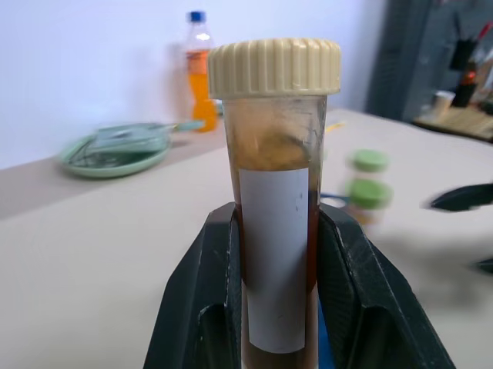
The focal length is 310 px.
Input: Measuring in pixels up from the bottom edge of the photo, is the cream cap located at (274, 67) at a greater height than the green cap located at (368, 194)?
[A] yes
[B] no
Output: [A] yes
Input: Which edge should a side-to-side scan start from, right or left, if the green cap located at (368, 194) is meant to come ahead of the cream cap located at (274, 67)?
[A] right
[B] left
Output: [A] right
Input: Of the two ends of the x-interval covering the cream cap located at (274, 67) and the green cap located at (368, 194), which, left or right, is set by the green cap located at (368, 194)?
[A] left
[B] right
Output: [B] right
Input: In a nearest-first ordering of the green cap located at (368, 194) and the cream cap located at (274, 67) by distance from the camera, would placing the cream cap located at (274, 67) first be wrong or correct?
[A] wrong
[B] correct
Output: [B] correct
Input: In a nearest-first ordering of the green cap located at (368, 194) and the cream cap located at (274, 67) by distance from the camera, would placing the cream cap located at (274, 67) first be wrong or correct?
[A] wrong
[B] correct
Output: [B] correct
